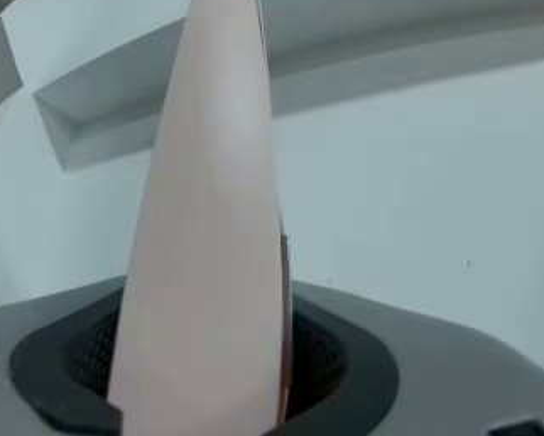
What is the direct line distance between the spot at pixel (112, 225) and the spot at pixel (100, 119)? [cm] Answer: 32.2
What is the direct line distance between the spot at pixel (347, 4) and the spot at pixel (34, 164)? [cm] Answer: 74.9
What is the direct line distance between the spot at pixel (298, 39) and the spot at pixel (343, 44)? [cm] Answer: 9.5
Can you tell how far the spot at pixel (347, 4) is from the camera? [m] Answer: 0.368
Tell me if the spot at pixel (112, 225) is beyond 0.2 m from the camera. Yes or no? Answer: yes
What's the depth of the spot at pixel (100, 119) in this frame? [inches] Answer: 20.6
